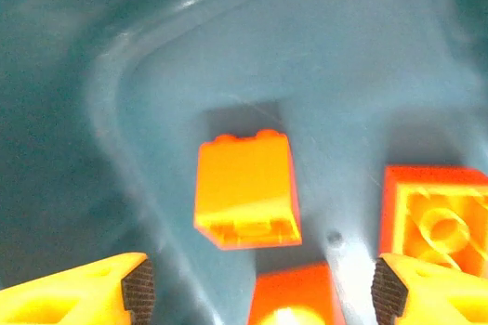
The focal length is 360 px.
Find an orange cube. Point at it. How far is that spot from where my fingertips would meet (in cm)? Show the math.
Where the fingertips would meet: at (262, 270), depth ≈ 9.3 cm
Orange cube: at (245, 191), depth ≈ 11.8 cm
Ahead = object depth - fingertip depth = 11.8 - 9.3 = 2.5 cm
Right of the fingertips ≈ -0.5 cm
Down from the fingertips ≈ -1.6 cm
Total distance = √(ahead² + right² + down²) = √(2.5² + (-0.5)² + (-1.6)²) = 3.0 cm
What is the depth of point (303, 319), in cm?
12.5
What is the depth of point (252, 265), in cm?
15.3
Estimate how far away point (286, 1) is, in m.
0.126
